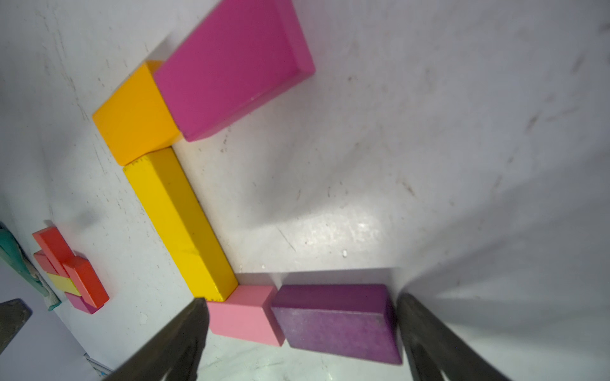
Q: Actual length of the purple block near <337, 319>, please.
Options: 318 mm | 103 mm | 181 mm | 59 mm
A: 59 mm
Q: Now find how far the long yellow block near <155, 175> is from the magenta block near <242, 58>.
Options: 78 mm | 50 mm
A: 78 mm
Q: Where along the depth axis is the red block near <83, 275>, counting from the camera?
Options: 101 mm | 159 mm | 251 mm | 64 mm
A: 251 mm
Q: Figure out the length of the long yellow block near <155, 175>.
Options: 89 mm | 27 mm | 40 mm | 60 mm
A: 89 mm
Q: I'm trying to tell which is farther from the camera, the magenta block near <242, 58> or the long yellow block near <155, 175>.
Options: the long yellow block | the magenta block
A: the long yellow block
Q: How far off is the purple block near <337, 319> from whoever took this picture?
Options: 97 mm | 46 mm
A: 97 mm
